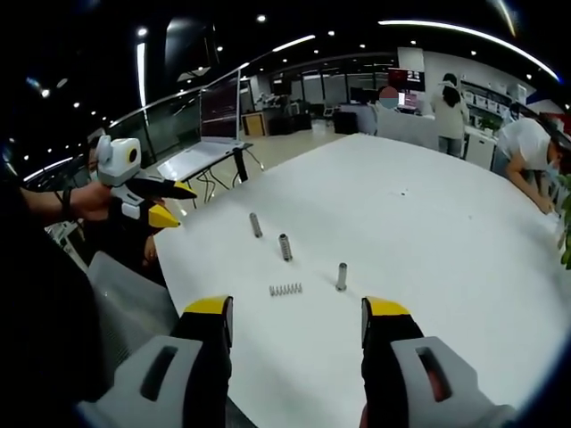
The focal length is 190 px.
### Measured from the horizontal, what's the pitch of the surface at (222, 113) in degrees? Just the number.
78

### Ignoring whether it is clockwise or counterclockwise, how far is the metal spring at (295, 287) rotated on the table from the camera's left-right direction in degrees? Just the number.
3

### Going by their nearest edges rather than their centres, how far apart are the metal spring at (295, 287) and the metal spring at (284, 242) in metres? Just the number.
0.050

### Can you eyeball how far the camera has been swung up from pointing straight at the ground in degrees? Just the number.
56

